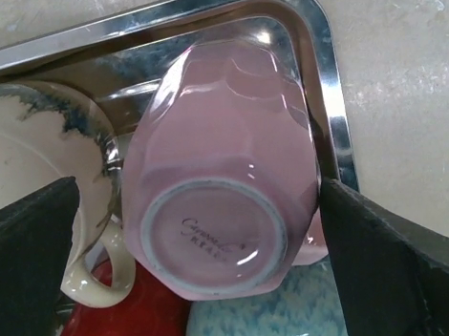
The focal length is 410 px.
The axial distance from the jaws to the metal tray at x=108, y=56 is ten centimetres.
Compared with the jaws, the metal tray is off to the left.
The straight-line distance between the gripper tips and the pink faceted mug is three centimetres.
